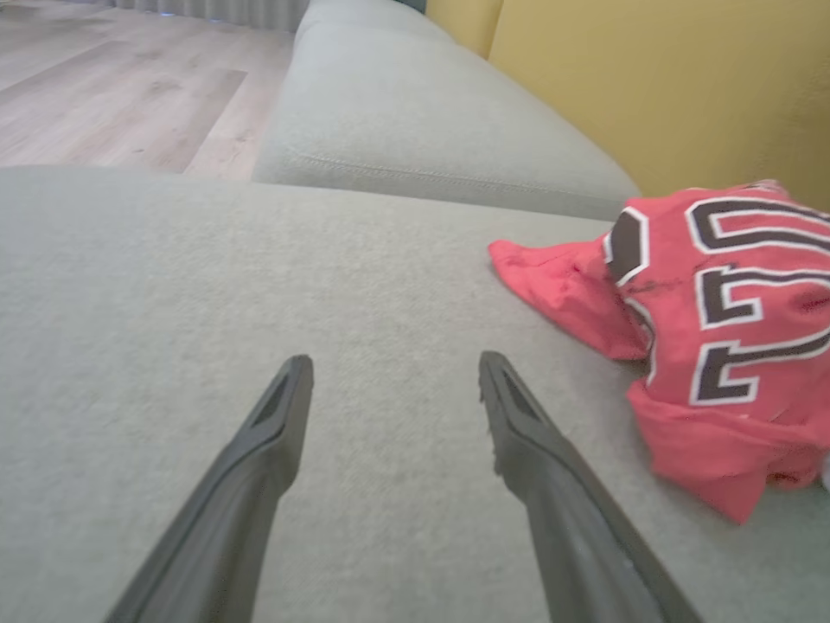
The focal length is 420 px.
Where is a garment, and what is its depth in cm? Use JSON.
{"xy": [747, 338], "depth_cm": 14.5}
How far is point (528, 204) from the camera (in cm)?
54.9
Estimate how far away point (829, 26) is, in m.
0.432
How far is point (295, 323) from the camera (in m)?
0.210
